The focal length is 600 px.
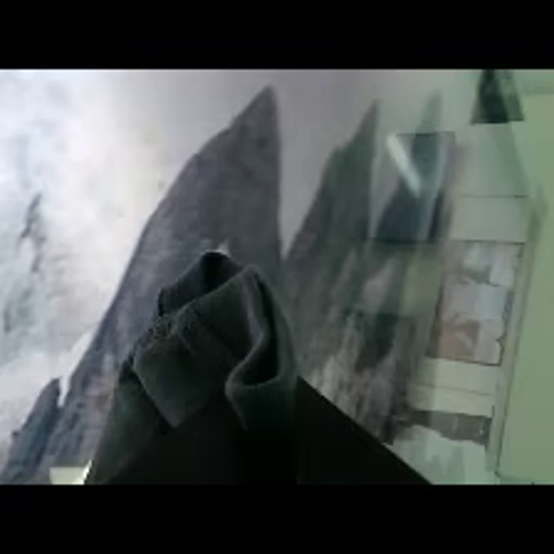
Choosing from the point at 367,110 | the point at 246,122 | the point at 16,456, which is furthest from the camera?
the point at 367,110

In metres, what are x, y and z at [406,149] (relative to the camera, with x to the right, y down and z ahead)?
(0.138, -0.130, 0.558)

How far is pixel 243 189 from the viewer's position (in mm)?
351

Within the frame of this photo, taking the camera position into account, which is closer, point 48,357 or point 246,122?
point 48,357

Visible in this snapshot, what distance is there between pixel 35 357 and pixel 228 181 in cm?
14.8

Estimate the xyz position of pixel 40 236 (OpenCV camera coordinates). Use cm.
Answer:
(-8.8, -2.1, 24.0)

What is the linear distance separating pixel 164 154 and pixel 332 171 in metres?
0.18

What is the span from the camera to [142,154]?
279 millimetres

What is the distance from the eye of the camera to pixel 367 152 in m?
0.49

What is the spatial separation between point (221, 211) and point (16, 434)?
159mm

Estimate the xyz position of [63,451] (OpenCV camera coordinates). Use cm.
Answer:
(-8.7, 7.2, 26.3)

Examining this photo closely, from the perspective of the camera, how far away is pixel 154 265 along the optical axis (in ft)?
0.97

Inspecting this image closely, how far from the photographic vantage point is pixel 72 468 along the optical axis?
26.8 centimetres

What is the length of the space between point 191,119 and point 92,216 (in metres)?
0.08

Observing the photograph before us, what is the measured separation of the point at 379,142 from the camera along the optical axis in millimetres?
504

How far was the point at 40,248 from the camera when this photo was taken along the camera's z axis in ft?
0.79

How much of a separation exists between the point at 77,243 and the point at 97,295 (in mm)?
26

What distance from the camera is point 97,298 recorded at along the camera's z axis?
10.60 inches

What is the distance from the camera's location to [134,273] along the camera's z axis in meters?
0.29

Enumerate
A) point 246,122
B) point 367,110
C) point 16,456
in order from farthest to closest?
point 367,110, point 246,122, point 16,456

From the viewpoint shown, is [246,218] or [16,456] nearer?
[16,456]

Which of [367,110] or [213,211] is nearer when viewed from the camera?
[213,211]
